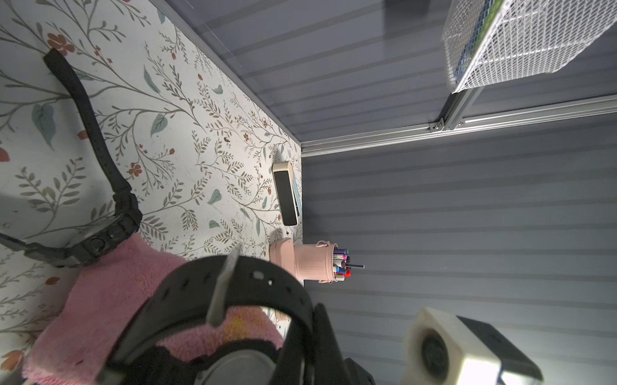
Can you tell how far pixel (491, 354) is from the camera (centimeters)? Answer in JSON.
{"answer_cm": 9.7}
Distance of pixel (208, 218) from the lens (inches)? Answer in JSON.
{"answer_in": 12.6}
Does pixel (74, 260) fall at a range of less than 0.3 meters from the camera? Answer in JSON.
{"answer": true}
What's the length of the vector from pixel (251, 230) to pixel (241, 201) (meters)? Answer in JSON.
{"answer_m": 0.060}
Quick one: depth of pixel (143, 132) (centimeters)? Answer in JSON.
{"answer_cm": 23.8}
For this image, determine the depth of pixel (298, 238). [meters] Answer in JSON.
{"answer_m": 0.650}
